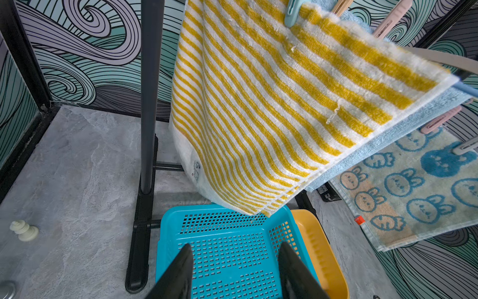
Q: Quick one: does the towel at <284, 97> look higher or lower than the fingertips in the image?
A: higher
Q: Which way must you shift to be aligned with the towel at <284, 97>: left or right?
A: right
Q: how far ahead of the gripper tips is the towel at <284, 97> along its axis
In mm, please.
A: 138 mm
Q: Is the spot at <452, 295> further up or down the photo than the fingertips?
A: down
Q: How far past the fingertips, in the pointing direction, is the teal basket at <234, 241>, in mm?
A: 257 mm
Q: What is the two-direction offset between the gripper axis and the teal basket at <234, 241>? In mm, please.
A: 3 mm to the left, 338 mm down
